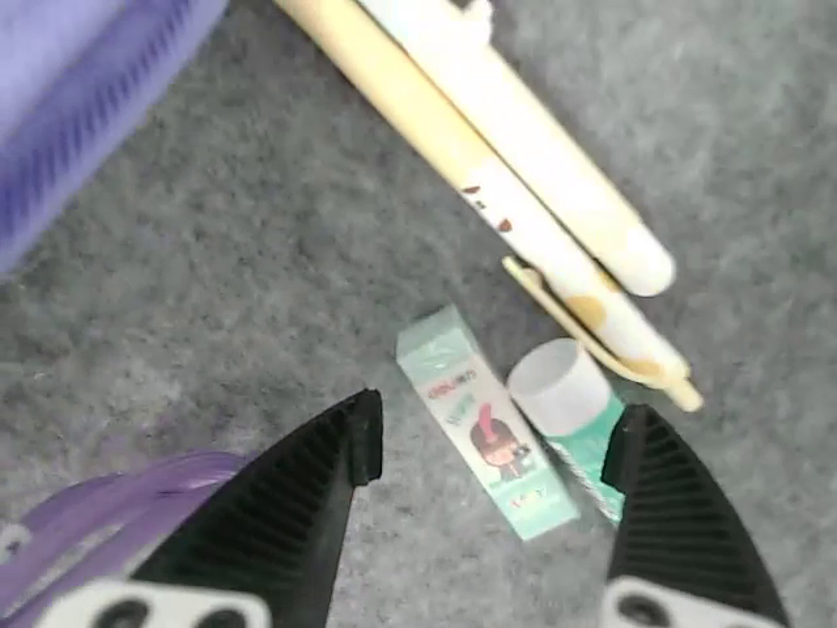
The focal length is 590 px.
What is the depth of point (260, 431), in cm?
15.1
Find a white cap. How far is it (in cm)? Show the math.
Location: (556, 385)
Endpoints: (532, 350), (586, 423)
Span in the image = √((586 − 532)² + (423 − 350)²) = 91 px
Physical span ≈ 2.1 cm
Depth = focal length × physical span ÷ span in the image = 590 × 2.1 ÷ 91 = 13.6 cm
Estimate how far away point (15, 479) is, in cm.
15.4
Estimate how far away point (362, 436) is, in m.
0.115
